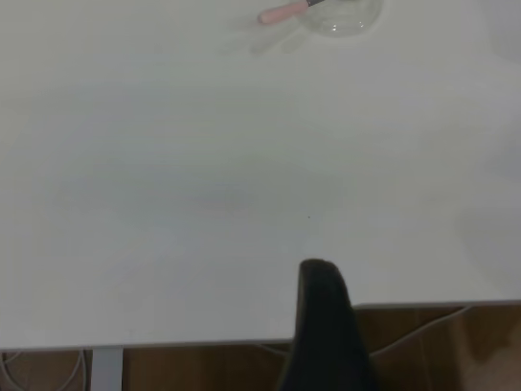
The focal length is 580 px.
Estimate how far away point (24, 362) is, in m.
1.164
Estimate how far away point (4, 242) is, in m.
0.477
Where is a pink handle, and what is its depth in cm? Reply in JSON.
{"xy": [276, 14], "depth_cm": 57.5}
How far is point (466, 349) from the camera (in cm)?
114.3
